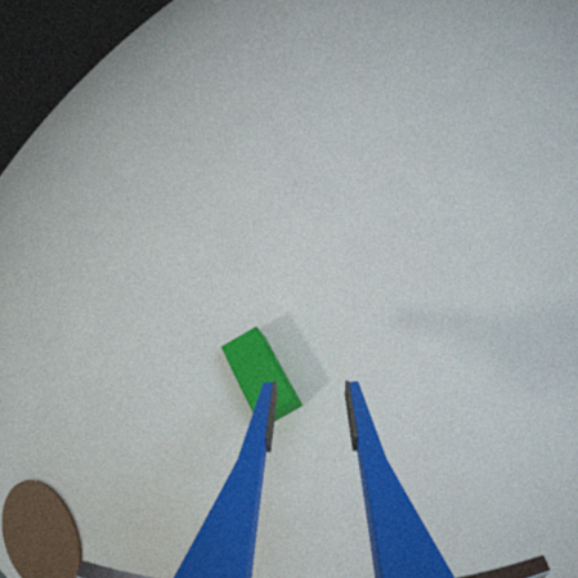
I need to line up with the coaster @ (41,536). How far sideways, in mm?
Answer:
left by 203
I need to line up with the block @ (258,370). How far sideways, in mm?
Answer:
left by 29
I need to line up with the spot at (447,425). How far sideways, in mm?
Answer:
right by 79
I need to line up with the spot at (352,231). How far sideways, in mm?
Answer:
right by 30
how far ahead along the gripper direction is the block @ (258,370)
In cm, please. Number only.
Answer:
5.1
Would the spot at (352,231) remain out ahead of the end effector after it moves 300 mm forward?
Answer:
no
